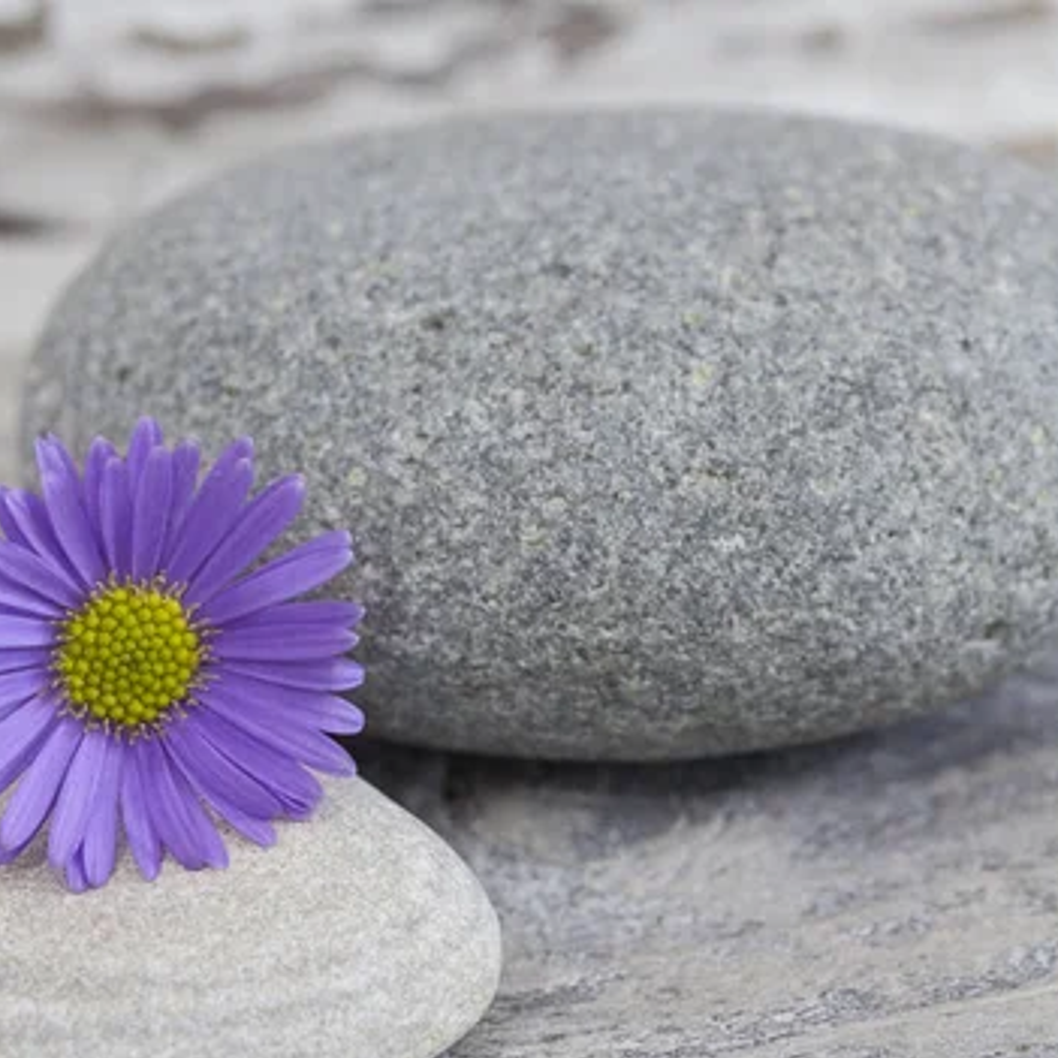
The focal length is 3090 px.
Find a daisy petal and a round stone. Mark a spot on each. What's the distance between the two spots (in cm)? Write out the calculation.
Daisy petal: at (67, 510), depth ≈ 22.2 cm
Round stone: at (31, 969), depth ≈ 21.0 cm
Difference in the image plane ≈ 3.1 cm
Depth difference = 22.2 − 21.0 = 1.2 cm
Straight-line distance = √(difference in the image plane² + depth difference²) = √(3.1² + 1.2²) = 3.3 cm
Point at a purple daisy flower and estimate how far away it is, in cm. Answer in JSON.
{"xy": [134, 661], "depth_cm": 22.4}
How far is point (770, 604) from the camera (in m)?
0.23
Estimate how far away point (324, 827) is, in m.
0.22
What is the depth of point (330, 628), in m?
0.22
